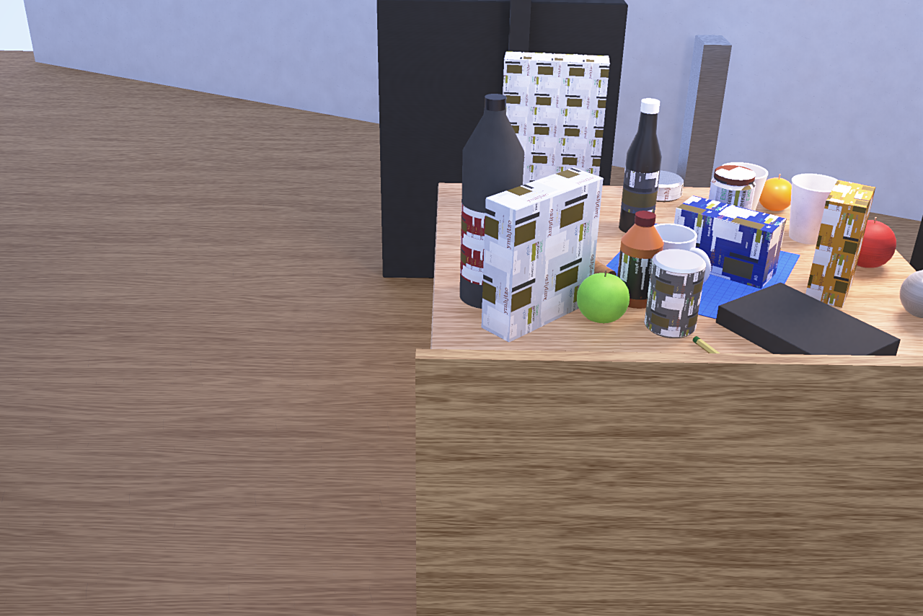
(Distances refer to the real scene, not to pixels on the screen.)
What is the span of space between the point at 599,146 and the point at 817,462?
0.78 metres

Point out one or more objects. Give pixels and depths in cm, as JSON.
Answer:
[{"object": "bottle", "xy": [642, 167], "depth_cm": 161.2}, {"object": "cup", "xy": [808, 205], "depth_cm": 161.7}]

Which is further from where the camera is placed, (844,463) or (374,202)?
(374,202)

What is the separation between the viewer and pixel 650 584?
1.17 meters

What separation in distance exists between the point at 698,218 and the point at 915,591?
24.59 inches

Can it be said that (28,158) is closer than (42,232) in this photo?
No

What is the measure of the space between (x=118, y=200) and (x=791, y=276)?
2969mm

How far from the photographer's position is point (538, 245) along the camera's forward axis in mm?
1306

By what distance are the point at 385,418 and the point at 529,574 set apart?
1398mm

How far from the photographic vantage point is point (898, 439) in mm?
1063

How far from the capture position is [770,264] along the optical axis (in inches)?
59.08

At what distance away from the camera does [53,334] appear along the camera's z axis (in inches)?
113.16

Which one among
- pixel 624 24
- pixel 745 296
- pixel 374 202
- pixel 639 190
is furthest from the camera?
pixel 374 202

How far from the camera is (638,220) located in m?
1.39

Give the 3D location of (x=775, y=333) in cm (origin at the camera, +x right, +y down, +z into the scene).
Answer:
(43.5, 3.5, 132.0)

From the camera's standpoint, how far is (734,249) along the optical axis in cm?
149.8

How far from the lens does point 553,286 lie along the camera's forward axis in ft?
4.48

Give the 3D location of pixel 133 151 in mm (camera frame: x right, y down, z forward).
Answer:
(-1479, -704, 4295)
